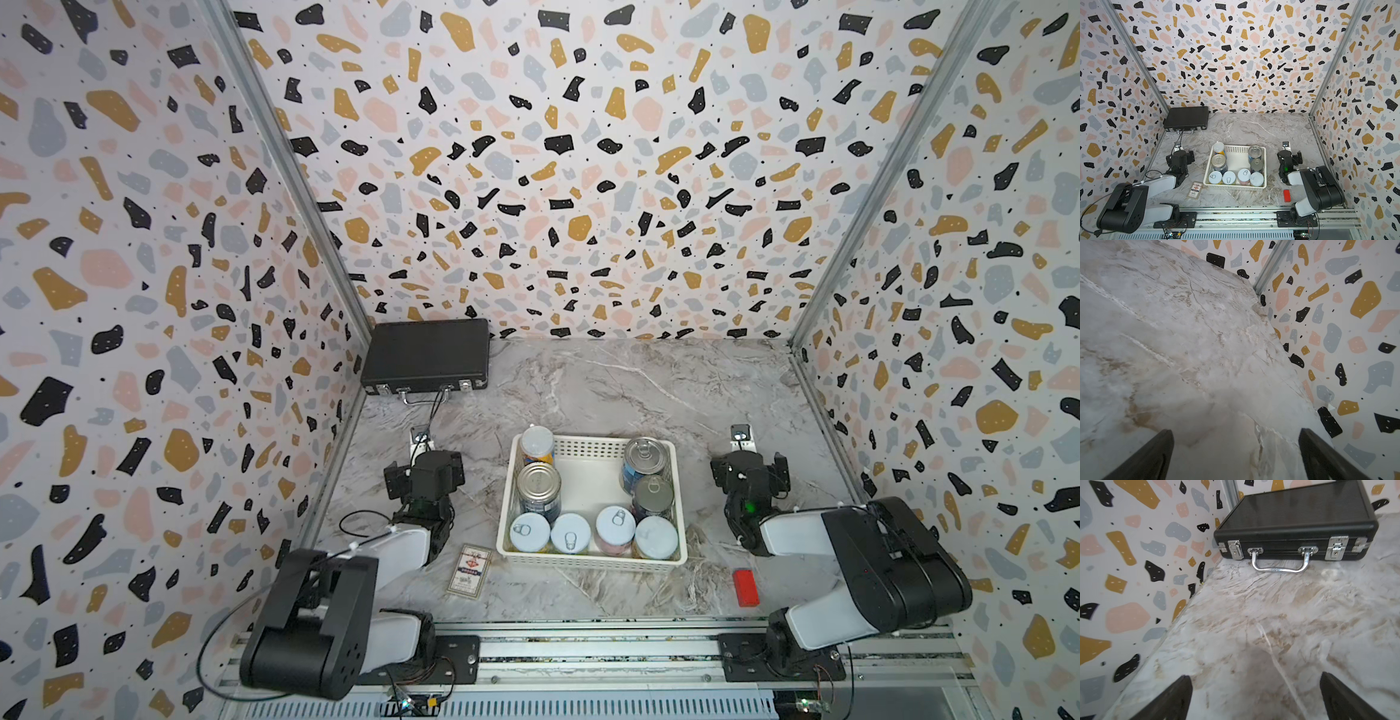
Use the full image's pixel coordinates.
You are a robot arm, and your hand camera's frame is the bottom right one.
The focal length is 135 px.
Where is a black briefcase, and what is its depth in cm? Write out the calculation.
Pixel: (1294, 521)
Endpoints: (1216, 543), (1375, 516)
Span in the image = sqrt((1375 - 1216)**2 + (543 - 516)**2) = 161 px
Actual span ~ 28.6 cm
Depth = focal length * actual span / span in the image = 135 * 28.6 / 161 = 24.0 cm
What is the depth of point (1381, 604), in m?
0.191
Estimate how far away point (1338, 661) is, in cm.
16.2
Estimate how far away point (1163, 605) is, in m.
0.295
